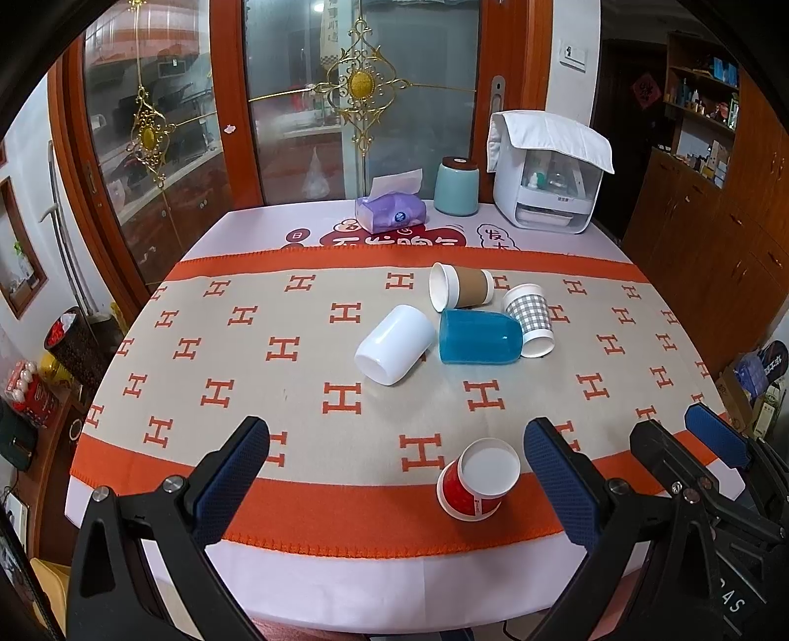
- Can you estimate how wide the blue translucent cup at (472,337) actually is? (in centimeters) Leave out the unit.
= 6.7
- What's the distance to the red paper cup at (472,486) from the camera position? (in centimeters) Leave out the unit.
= 21.5
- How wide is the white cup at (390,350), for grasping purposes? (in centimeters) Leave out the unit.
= 6.2
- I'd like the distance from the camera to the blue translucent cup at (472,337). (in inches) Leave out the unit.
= 14.1
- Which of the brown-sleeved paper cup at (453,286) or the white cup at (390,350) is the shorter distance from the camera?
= white cup
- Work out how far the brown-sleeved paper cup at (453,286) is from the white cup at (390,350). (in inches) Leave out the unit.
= 5.6
